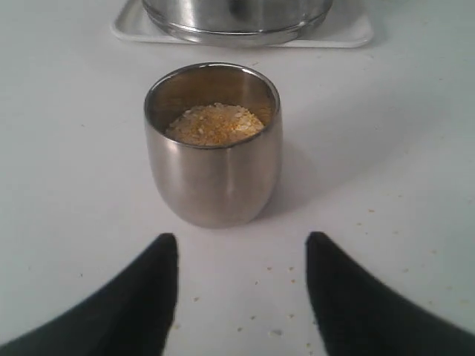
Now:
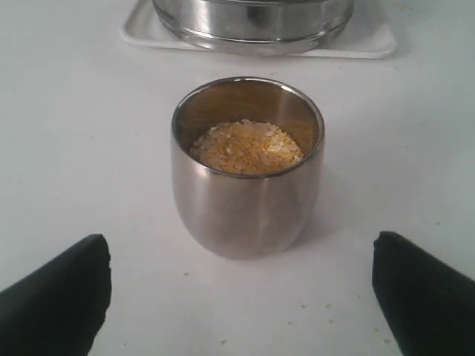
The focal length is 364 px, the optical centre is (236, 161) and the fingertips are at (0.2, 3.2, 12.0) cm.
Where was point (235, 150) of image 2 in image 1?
[206, 130]
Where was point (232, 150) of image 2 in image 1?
[203, 130]
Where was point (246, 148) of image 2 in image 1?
[216, 128]
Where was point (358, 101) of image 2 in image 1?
[332, 88]
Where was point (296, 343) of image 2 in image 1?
[260, 299]
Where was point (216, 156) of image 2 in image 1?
[189, 136]
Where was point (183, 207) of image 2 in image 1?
[159, 180]
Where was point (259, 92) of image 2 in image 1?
[225, 76]
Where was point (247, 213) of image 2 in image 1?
[213, 182]
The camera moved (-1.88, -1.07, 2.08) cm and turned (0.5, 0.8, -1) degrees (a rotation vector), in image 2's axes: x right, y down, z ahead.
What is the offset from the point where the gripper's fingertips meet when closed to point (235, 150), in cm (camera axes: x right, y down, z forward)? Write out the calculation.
Match in image 1: (206, 130)
Lens distortion: small
With the camera's turn undone = (206, 130) rotated by (-0.5, -0.8, 1) degrees = (201, 133)
Disparity in x = 201 - 235 = -34 px
Pixels from centre = 201 - 236 = -35 px
Depth = (focal length × move right - pixels from centre × move ahead) / disparity = (364 × (-1.88) - (-35) × 2.08) / (-34) = (-684.32 - (-72.8)) / (-34) = -611.52 / (-34) = 18.0 cm
Right of the camera = (x - centre x) × depth / focal length = (235 - 236) × 18.0 / 364 = 0.0 cm
Down from the camera = (y - centre y) × depth / focal length = (150 - 161) × 18.0 / 364 = -0.5 cm
Offset = (right, down, depth) - fingertips = (0.0, -0.5, 18.0) - (0.2, 3.2, 12.0) = (-0.2, -3.7, 6.0) cm
Between the fingers? no
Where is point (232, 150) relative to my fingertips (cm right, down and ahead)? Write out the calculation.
Match in image 1: (203, 130)
Lens distortion: small
With the camera's turn undone = (203, 130) rotated by (-0.5, -0.8, 1) degrees = (198, 133)
Disparity in x = 198 - 232 = -34 px
Pixels from centre = 198 - 236 = -38 px
Depth = (focal length × move right - pixels from centre × move ahead) / disparity = (364 × (-1.88) - (-38) × 2.08) / (-34) = (-684.32 - (-79.04)) / (-34) = -605.28 / (-34) = 17.8 cm
Right of the camera = (x - centre x) × depth / focal length = (232 - 236) × 17.8 / 364 = -0.2 cm
Down from the camera = (y - centre y) × depth / focal length = (150 - 161) × 17.8 / 364 = -0.5 cm
Offset = (right, down, depth) - fingertips = (-0.2, -0.5, 17.8) - (0.2, 3.2, 12.0) = (-0.4, -3.7, 5.8) cm
Between the fingers? no
